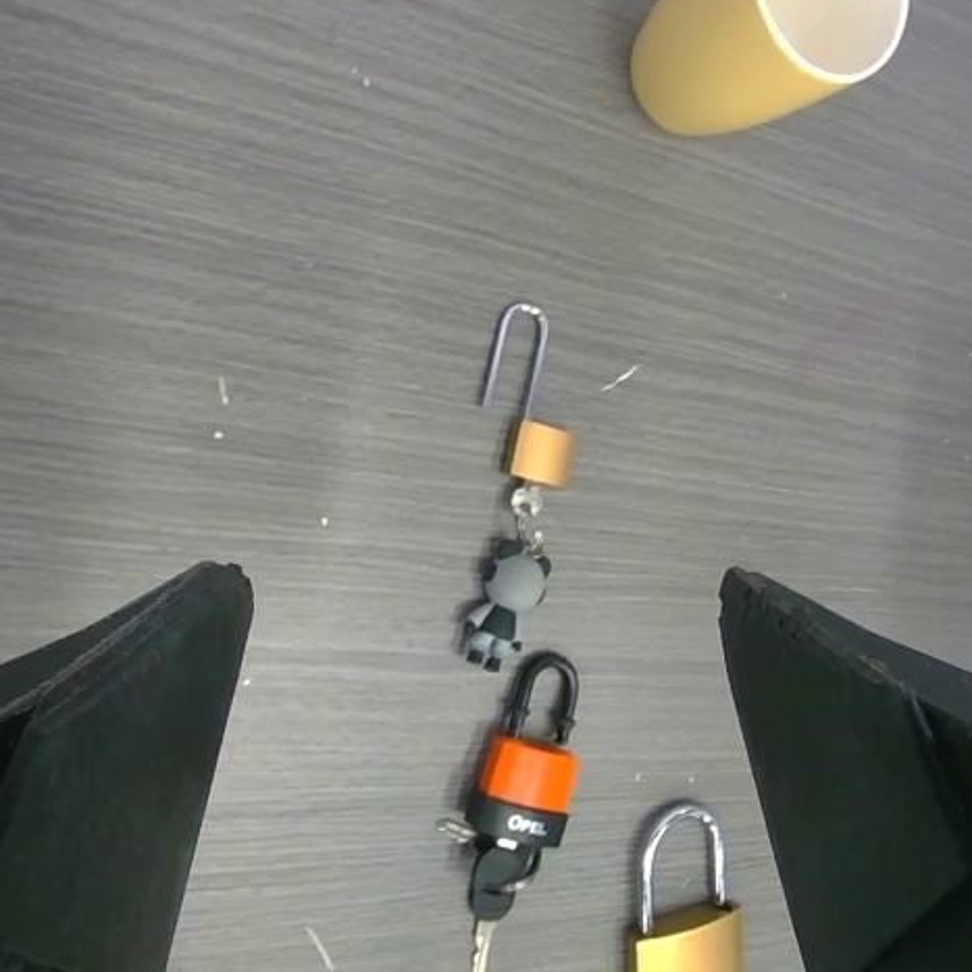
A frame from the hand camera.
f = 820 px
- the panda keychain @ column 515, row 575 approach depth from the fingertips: 12 cm
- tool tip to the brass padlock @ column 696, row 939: 36 cm
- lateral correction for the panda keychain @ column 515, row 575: Right 1 cm
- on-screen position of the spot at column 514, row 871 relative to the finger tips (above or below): Below
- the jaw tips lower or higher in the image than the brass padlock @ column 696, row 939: Higher
